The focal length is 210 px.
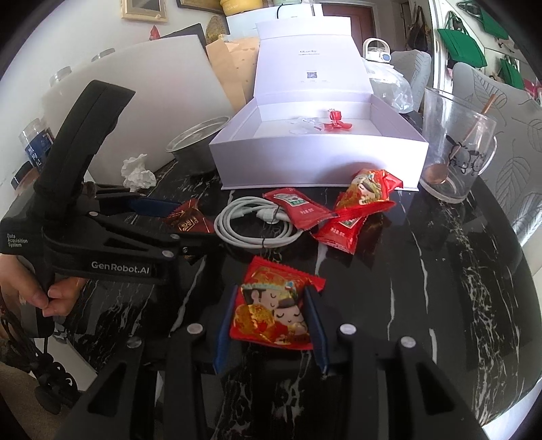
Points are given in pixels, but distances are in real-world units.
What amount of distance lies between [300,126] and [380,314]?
307 millimetres

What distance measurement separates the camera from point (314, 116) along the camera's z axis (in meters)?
0.34

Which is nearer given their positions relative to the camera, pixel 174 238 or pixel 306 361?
pixel 306 361

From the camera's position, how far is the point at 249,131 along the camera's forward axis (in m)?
0.30

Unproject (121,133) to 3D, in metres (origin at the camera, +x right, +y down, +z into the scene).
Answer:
(-0.241, -0.164, 0.244)

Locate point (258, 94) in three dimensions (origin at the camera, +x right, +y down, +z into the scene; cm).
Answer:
(-2.1, -26.5, 32.9)

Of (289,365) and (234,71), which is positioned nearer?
(289,365)

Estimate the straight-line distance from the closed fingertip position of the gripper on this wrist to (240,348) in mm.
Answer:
44

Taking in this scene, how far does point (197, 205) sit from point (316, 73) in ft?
1.09

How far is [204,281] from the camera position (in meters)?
0.16

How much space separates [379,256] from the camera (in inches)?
5.77

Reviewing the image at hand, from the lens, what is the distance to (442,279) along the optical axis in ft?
0.39

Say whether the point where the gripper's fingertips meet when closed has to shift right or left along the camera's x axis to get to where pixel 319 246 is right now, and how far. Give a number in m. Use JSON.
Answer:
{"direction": "right", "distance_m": 0.038}

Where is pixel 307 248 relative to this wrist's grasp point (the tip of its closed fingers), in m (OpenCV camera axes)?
(0.029, -0.025, 0.035)

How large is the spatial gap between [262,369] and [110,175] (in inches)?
13.68

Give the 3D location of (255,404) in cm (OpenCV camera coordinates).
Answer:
(-0.8, 10.2, 9.4)

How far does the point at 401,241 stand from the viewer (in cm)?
15.1

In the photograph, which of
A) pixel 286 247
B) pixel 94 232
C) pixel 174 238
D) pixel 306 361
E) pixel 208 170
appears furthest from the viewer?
pixel 208 170

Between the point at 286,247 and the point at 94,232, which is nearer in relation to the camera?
the point at 94,232

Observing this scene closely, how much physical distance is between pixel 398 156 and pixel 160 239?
215 mm

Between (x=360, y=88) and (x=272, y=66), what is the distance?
185 millimetres

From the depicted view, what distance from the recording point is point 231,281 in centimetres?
15.5

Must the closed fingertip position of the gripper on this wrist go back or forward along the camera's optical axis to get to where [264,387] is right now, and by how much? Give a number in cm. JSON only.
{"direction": "back", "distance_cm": 2.8}

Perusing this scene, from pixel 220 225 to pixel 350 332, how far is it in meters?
0.13

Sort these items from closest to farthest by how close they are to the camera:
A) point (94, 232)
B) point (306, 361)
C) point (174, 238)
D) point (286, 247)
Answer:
point (94, 232)
point (306, 361)
point (174, 238)
point (286, 247)

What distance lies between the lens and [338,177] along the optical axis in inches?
7.80

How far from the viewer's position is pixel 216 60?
31.5cm
